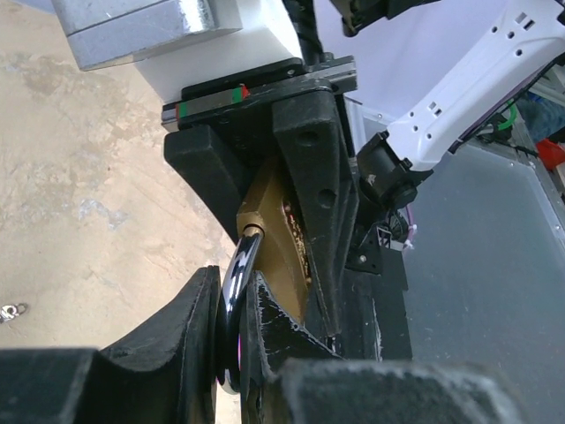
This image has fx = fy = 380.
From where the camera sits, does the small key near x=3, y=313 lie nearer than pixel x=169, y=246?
yep
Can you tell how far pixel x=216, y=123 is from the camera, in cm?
approximately 14.6cm
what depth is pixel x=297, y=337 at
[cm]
approximately 8.0cm
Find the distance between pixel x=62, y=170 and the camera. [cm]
approximately 44.6cm
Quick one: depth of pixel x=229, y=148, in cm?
approximately 15.8cm
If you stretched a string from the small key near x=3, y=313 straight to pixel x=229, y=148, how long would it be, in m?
approximately 0.327m
